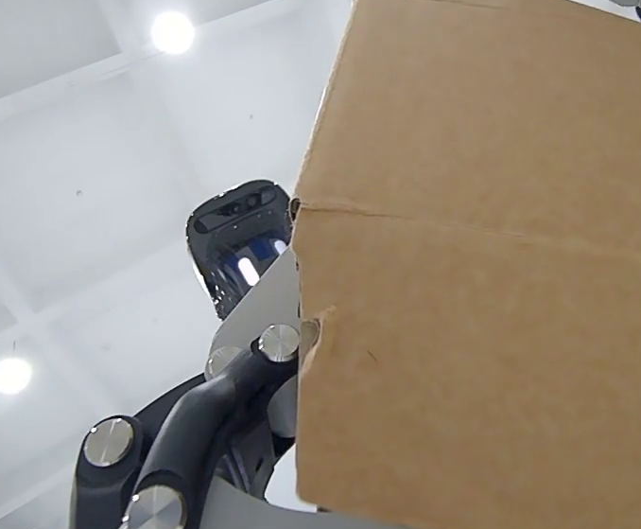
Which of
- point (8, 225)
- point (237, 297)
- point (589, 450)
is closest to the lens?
point (589, 450)

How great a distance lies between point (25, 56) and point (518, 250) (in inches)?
166.67

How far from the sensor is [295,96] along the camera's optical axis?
13.017ft

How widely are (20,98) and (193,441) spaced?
13.940ft

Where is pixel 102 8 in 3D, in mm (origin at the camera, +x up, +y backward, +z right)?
(1929, -3280, -1699)

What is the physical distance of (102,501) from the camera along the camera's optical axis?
74 mm

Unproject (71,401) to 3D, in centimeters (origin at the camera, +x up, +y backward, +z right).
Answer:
(-133.4, -465.8, -246.5)

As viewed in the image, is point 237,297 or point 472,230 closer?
point 472,230

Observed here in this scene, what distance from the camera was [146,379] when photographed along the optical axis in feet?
15.63

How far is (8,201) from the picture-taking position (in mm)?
3756

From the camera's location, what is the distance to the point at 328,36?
374.7cm

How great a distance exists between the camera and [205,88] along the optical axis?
378.3 cm

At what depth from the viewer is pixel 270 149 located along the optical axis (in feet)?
13.55

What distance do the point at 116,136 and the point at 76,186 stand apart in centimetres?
54.8

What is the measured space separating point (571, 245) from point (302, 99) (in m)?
4.20

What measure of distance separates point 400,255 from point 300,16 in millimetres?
4189

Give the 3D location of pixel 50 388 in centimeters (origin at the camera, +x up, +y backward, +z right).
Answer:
(-117.8, -453.5, -260.3)

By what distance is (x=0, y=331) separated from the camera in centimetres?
417.0

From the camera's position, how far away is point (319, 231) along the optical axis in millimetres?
67

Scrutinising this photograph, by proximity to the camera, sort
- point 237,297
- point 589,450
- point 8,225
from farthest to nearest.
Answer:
1. point 8,225
2. point 237,297
3. point 589,450

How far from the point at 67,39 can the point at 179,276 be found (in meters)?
2.18

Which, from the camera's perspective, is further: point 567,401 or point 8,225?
point 8,225

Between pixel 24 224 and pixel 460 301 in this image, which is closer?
pixel 460 301
